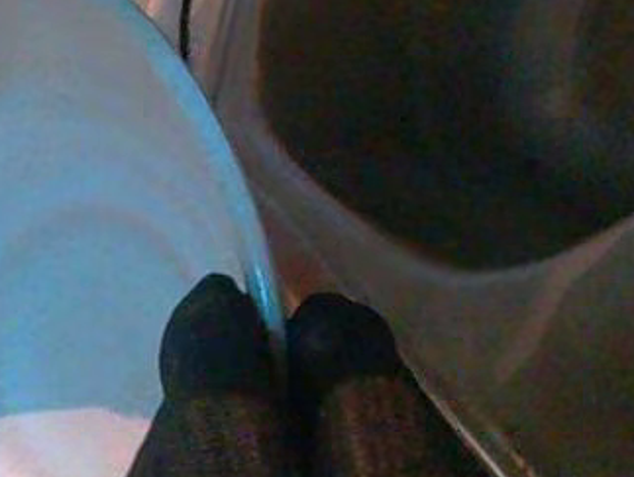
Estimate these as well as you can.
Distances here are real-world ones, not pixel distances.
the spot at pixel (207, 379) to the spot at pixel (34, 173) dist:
93 mm.
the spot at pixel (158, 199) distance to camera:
134 mm.
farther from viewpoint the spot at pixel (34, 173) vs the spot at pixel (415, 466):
The spot at pixel (34, 173).
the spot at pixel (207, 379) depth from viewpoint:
74 mm.
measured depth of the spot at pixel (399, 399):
73 mm.
